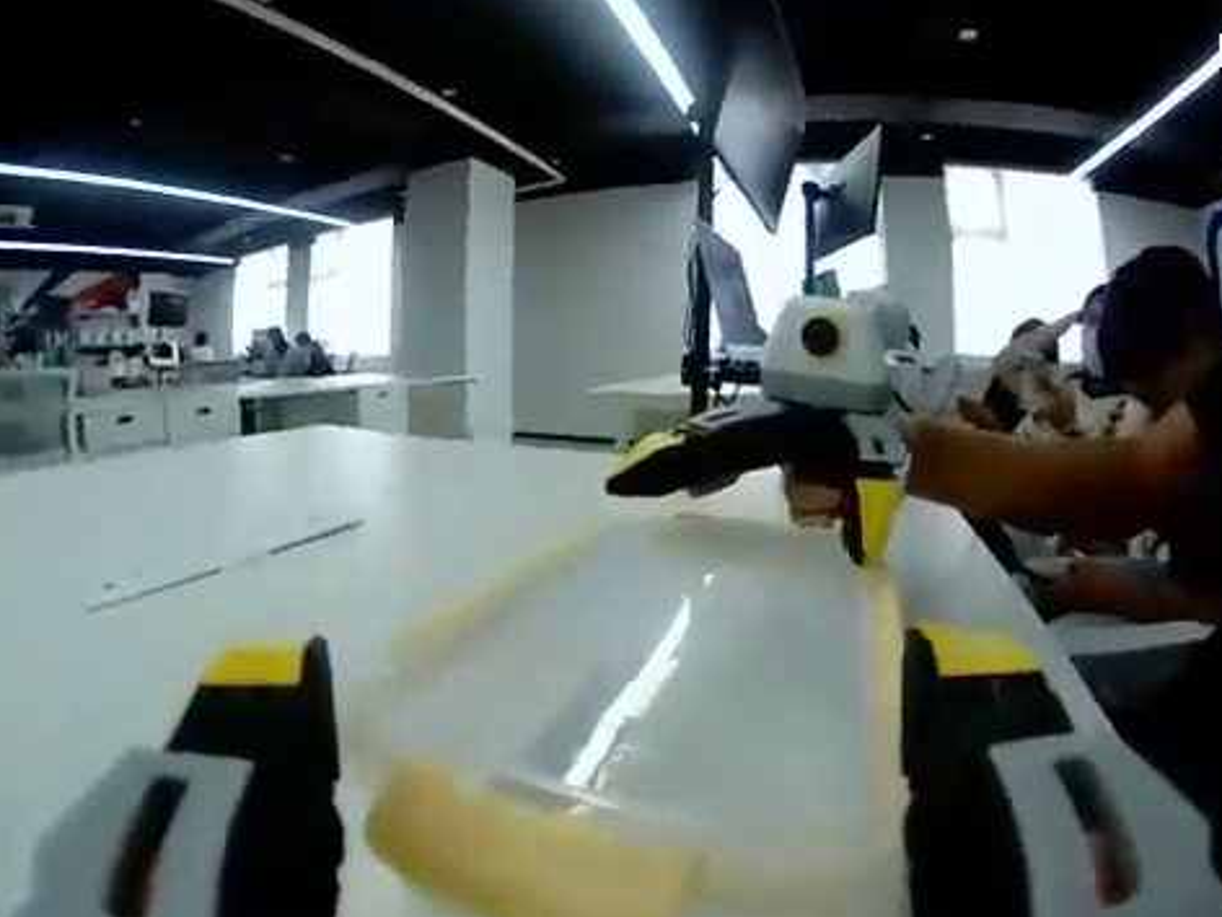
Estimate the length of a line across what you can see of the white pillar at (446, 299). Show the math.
Real size ≈ 101.9 cm
Edge pixels: (397, 299), (511, 300)
Size in the image = √((511 - 397)² + (300 - 299)²) = 114 px
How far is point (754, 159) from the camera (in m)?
0.902
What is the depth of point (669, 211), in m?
5.092
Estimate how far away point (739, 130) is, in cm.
77.8
